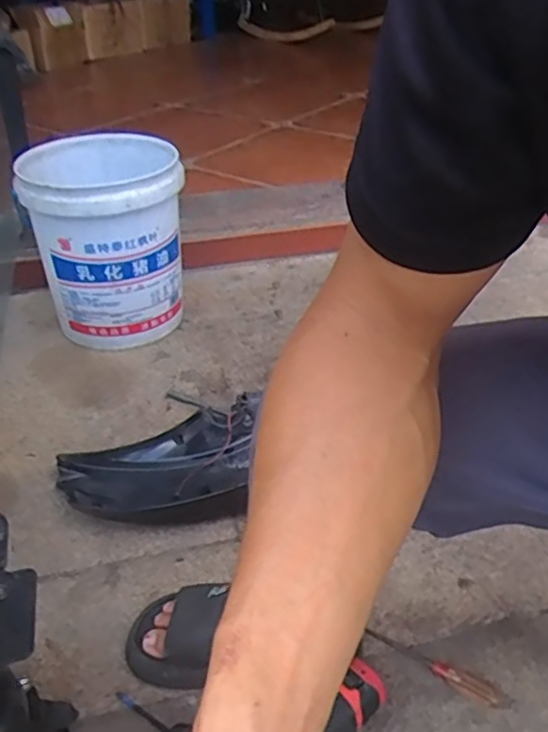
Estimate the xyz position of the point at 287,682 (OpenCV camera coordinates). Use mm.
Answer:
(5, 127, 257)

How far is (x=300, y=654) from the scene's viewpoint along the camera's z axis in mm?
264

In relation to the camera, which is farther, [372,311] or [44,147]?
[44,147]

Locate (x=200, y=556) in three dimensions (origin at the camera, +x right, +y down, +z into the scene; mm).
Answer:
(-97, 251, 843)

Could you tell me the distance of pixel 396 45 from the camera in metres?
0.248

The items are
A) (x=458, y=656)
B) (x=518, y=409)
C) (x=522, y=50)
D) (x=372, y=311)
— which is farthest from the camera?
(x=458, y=656)

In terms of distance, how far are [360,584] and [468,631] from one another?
1.821ft

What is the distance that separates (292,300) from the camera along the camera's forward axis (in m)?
1.404

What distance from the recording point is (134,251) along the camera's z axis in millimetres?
1129

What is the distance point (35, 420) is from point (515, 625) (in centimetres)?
76.6

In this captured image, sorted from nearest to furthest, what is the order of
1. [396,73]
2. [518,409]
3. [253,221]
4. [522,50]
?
[522,50], [396,73], [518,409], [253,221]

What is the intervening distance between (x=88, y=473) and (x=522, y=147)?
831 millimetres

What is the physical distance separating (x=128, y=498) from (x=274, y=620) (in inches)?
28.32

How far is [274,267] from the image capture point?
59.17 inches

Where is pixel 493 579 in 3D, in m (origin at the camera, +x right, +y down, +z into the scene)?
(0.276, 0.269, 0.817)

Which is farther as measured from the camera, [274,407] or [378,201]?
[274,407]

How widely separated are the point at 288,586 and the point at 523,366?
0.750ft

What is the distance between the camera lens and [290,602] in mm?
271

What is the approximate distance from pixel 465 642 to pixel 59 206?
85.1cm

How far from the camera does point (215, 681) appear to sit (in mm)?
253

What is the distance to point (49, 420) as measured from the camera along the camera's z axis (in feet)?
3.452

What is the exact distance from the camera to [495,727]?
0.673 meters

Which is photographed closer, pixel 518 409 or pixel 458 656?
pixel 518 409
